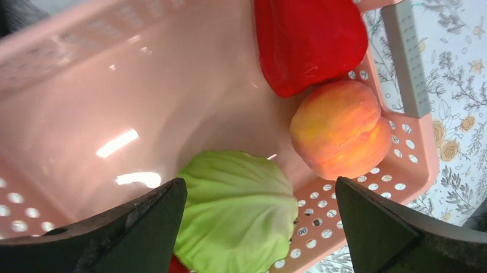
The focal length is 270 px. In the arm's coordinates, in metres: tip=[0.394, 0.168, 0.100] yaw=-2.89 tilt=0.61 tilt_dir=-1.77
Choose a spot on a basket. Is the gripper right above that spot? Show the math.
Basket: at (135, 89)
Where the gripper would land: (241, 153)
Offset right in the image ≈ -0.072 m
Offset up in the image ≈ 0.044 m
Image right, in the arm's axes = (cos(yaw), sin(yaw)) = (cos(-2.89), sin(-2.89)) = (-0.969, -0.249)
Image up, in the arm's axes = (-sin(yaw), cos(yaw)) = (0.249, -0.969)
Move = offset right × image right + offset up × image up = -0.072 × (-0.969, -0.249) + 0.044 × (0.249, -0.969) = (0.081, -0.025) m
Target = tip + move = (0.394, 0.168) + (0.081, -0.025) = (0.475, 0.143) m
Length of the move = √(0.081² + (-0.025)²) = 0.085 m
Lined up (within 0.02 m)? 0.085 ≥ 0.02, so no
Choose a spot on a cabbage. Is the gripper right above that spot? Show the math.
Cabbage: at (242, 209)
Where the gripper would land: (241, 153)
Offset right in the image ≈ -0.009 m
Offset up in the image ≈ -0.026 m
Image right, in the arm's axes = (cos(yaw), sin(yaw)) = (cos(-2.89), sin(-2.89)) = (-0.969, -0.249)
Image up, in the arm's axes = (-sin(yaw), cos(yaw)) = (0.249, -0.969)
Move = offset right × image right + offset up × image up = -0.009 × (-0.969, -0.249) + (-0.026) × (0.249, -0.969) = (0.002, 0.027) m
Target = tip + move = (0.394, 0.168) + (0.002, 0.027) = (0.396, 0.195) m
Length of the move = √(0.002² + 0.027²) = 0.027 m
Lined up (within 0.02 m)? 0.027 ≥ 0.02, so no
